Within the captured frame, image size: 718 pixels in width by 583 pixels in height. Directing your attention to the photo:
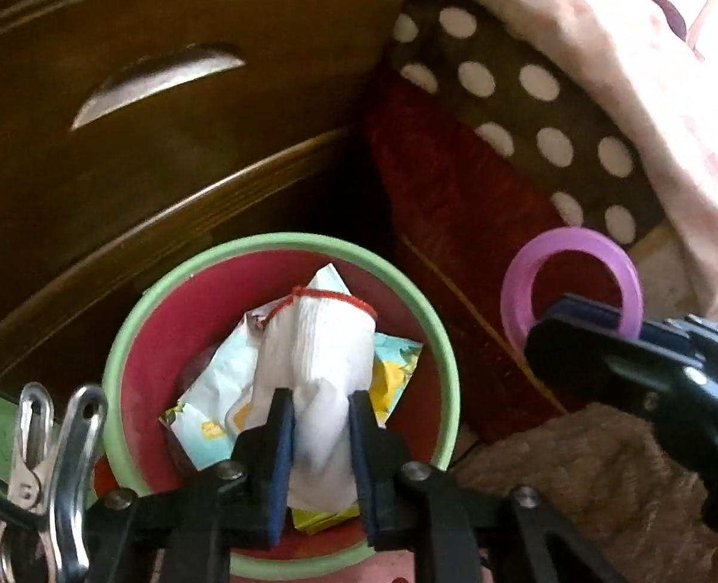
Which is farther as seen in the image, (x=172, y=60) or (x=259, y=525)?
(x=172, y=60)

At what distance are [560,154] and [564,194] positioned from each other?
3.2 cm

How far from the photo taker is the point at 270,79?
0.20 metres

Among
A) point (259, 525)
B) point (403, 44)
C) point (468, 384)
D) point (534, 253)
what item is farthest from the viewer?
point (468, 384)

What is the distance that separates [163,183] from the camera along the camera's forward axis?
19.3 cm

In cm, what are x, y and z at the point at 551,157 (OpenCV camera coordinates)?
(14.8, -10.1, 23.5)

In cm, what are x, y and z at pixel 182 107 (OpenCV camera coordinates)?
(-9.1, -9.9, 15.9)

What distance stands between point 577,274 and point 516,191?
8.8cm

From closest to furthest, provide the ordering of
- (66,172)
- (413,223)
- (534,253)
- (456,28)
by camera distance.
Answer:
1. (534,253)
2. (66,172)
3. (456,28)
4. (413,223)

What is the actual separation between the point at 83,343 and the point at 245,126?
20.7 cm

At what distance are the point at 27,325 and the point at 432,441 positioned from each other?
0.29 m

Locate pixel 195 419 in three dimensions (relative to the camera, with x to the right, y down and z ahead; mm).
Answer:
(-140, 111, 279)

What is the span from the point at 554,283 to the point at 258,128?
270 mm

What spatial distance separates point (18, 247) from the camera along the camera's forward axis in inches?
4.90

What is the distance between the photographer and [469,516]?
0.226 ft

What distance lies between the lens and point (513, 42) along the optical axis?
0.21 meters

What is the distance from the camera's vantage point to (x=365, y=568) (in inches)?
14.75

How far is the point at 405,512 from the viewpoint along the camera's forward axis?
2.76 inches

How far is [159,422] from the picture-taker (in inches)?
10.45

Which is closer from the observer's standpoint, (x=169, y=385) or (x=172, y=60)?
(x=172, y=60)

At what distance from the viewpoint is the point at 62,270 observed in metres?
0.17

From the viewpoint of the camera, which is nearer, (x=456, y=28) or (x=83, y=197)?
(x=83, y=197)

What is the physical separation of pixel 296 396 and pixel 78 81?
0.15 m
